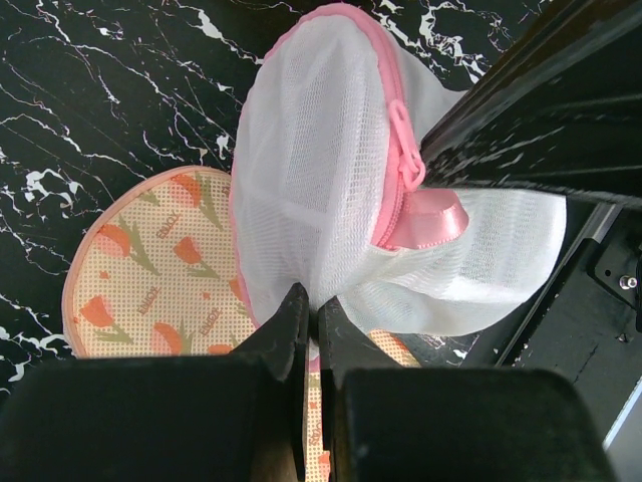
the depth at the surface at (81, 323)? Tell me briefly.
The camera is 0.275 metres from the surface at (81, 323).
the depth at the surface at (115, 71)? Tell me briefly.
The camera is 0.320 metres from the surface at (115, 71).
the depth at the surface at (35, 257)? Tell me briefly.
The camera is 0.310 metres from the surface at (35, 257).
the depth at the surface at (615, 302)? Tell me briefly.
The camera is 0.376 metres from the surface at (615, 302).
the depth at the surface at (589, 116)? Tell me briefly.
The camera is 0.088 metres from the surface at (589, 116).
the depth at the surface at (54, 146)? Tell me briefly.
The camera is 0.313 metres from the surface at (54, 146).
